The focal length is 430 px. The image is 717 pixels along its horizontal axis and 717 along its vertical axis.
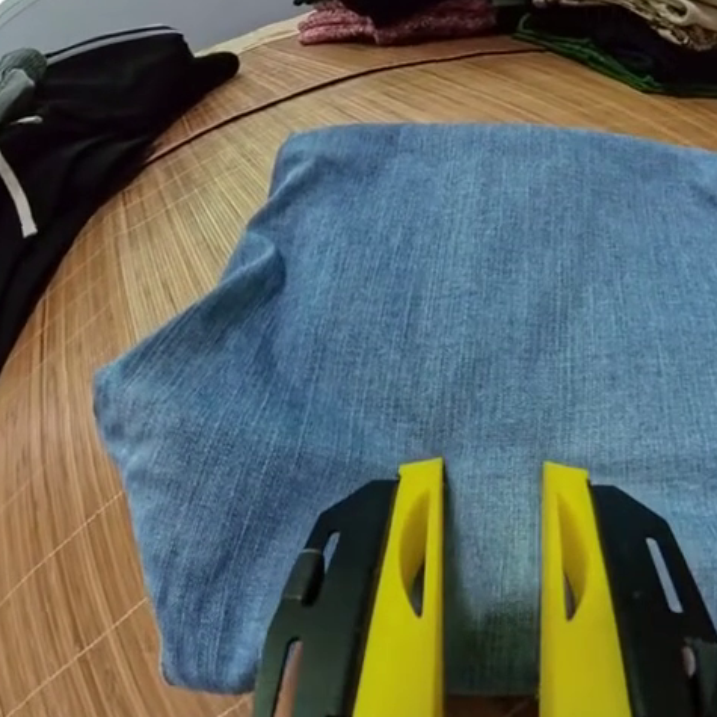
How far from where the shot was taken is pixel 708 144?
429mm

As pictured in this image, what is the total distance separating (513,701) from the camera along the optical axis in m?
0.134

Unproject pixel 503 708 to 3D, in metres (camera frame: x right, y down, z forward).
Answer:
(0.055, 0.149, 0.133)

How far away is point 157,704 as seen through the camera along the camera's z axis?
174 mm

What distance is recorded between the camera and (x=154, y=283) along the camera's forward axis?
407 mm

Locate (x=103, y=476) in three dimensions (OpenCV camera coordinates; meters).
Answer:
(-0.187, 0.069, 0.279)

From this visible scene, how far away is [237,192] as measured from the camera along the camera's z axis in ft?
1.574

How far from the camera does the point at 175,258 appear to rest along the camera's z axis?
16.66 inches

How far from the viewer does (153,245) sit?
45.8cm

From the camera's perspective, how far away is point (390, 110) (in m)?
0.551

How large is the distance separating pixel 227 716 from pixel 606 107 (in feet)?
2.499

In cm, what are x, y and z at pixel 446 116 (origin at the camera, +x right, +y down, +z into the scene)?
(8.9, -31.4, 51.4)

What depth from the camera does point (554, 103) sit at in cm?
52.2
